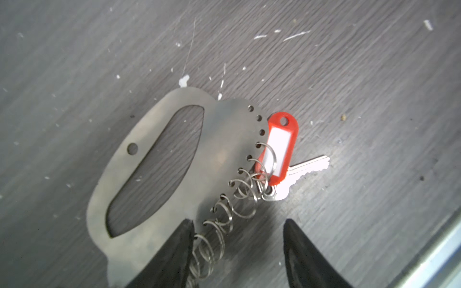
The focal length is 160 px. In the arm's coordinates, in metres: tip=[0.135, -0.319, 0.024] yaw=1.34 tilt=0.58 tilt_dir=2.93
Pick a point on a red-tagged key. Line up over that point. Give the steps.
Red-tagged key: at (284, 128)
Where the gripper would land: (235, 219)
Offset right in the image: about 0.035 m
Offset up in the image: about 0.058 m
Image right, in the arm's axes = (cos(yaw), sin(yaw)) = (cos(1.34), sin(1.34)) = (0.229, 0.973)
Image up, in the arm's axes = (-sin(yaw), cos(yaw)) = (-0.973, 0.229)
Move = offset right * image right + offset up * image up = 0.035 * (0.229, 0.973) + 0.058 * (-0.973, 0.229) = (-0.048, 0.047) m
New position = tip + move = (0.135, -0.319) + (-0.048, 0.047) = (0.087, -0.272) m
Length of the move = sqrt((-0.048)^2 + 0.047^2) = 0.067 m
Lined up to begin with (within 0.02 m)? 0.067 >= 0.02, so no
